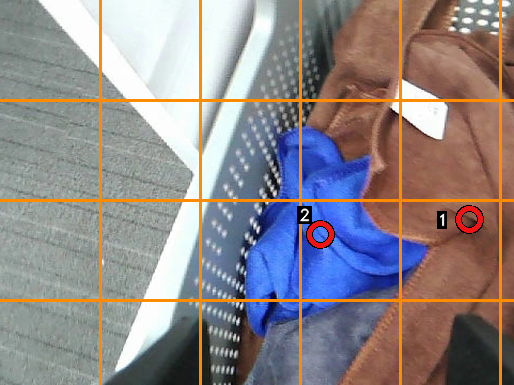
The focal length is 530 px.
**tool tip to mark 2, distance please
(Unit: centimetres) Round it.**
about 20 centimeters

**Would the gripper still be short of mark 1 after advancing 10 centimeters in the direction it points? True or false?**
true

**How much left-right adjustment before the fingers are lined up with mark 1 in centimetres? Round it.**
right: 8 centimeters

